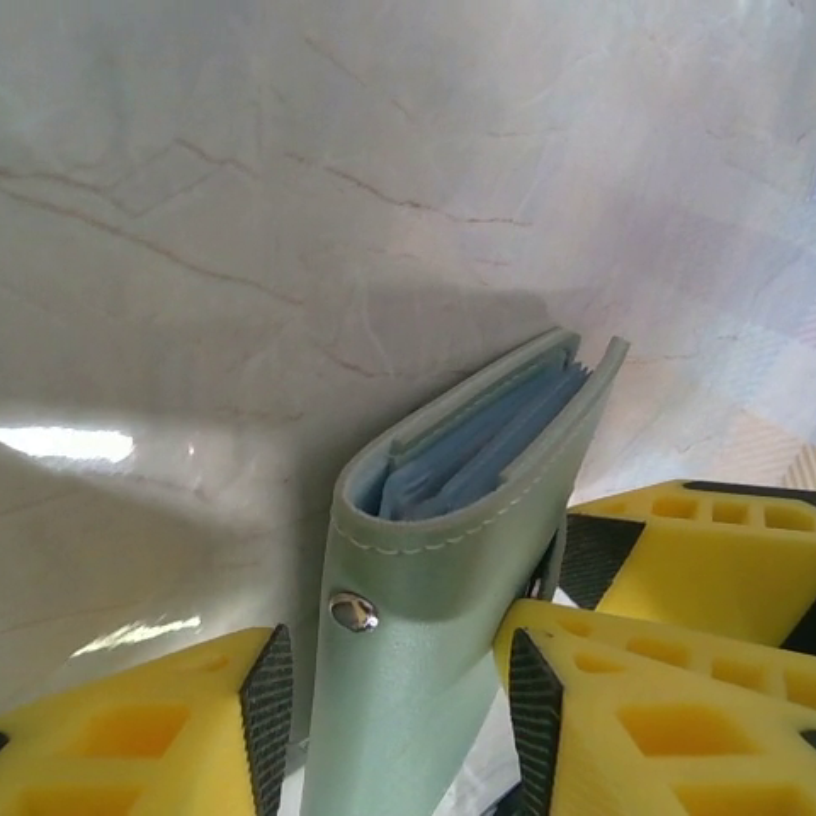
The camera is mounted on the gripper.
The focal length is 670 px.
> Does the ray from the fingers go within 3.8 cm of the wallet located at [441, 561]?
Yes
